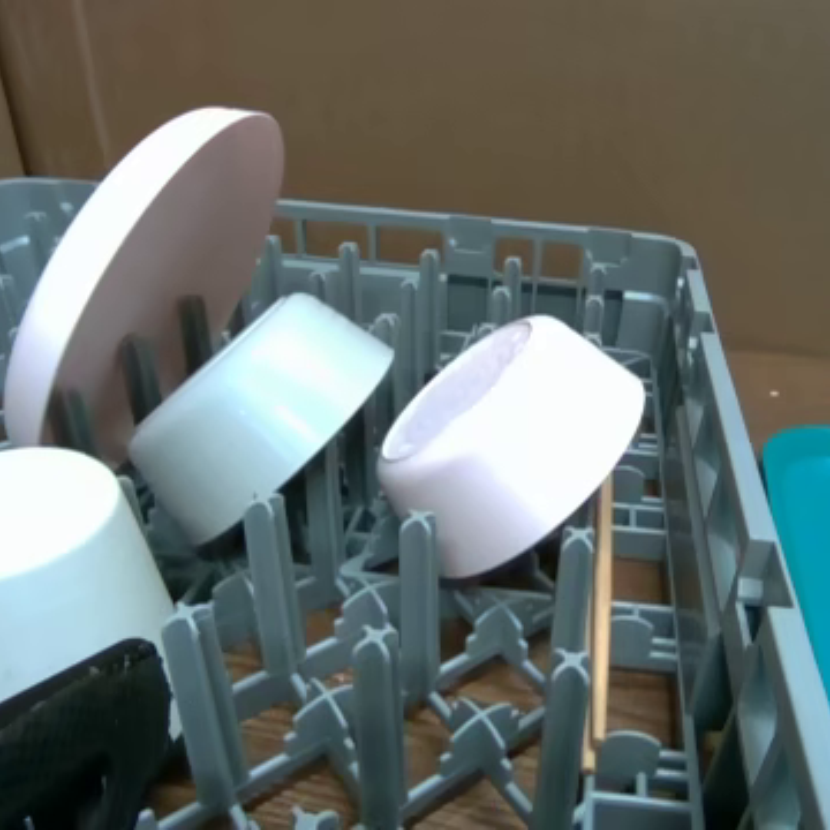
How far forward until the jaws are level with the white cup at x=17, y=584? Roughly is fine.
Roughly 71mm.
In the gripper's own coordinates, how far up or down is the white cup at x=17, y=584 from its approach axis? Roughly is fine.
42mm down.
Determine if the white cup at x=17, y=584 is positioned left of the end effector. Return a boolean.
true
